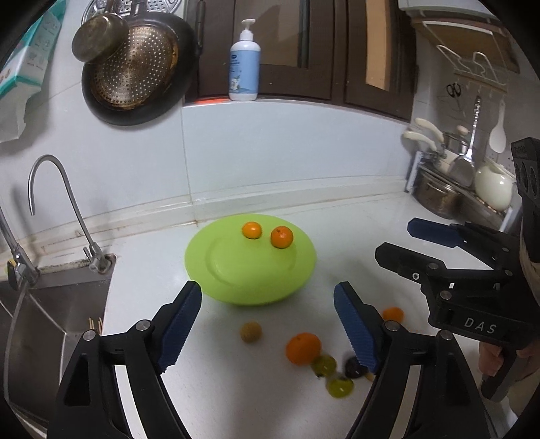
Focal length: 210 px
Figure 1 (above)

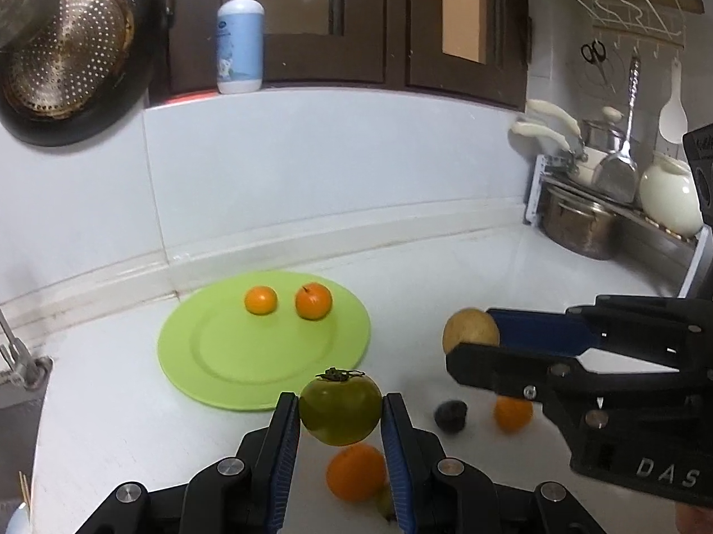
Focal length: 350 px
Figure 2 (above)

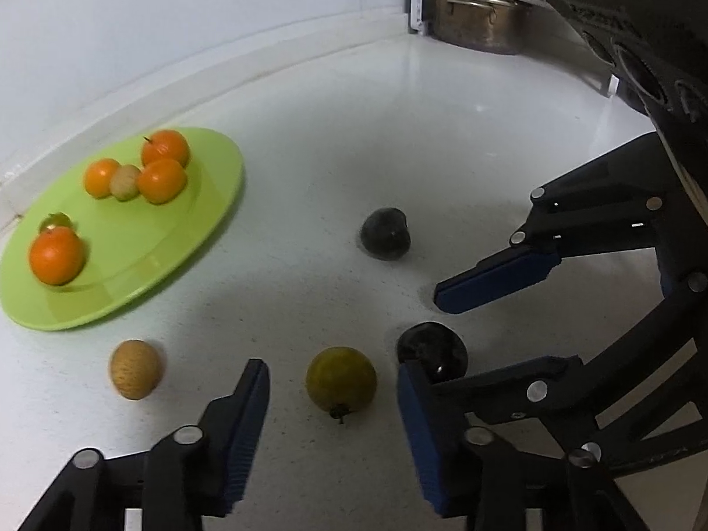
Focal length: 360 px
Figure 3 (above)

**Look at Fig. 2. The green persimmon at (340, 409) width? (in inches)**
1.1 inches

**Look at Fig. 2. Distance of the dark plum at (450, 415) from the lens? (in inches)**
9.9 inches.

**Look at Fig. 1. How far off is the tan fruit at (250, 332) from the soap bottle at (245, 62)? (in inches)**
Best guess: 17.4 inches.

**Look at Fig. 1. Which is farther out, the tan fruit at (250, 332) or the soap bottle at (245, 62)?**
The soap bottle lies farther out.

